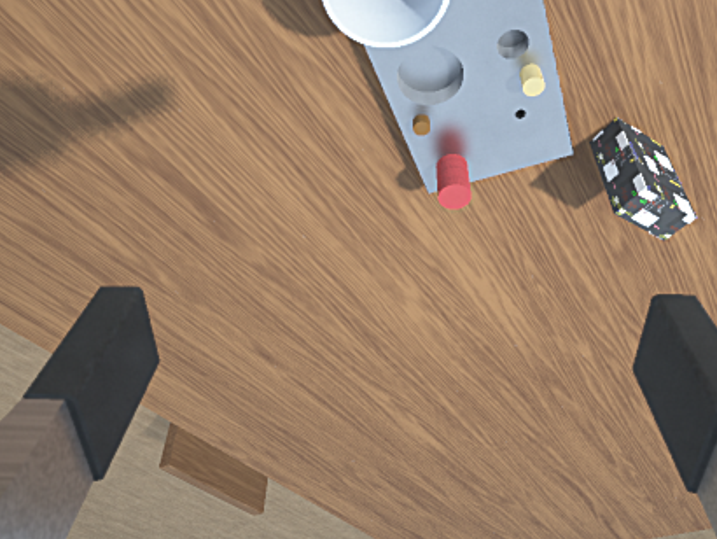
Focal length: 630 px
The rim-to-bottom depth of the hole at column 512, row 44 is 16 mm.
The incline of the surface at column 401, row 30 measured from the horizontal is 82 deg.
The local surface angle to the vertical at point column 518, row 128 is 90 deg.
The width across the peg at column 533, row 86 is 15 mm.
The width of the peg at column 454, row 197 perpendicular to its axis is 26 mm.
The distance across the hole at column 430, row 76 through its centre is 49 mm.
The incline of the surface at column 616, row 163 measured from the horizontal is 90 deg.
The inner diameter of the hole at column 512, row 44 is 23 mm.
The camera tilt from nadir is 49 deg.
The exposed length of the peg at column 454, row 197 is 38 mm.
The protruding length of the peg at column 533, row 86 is 18 mm.
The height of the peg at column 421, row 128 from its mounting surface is 10 mm.
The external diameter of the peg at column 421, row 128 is 13 mm.
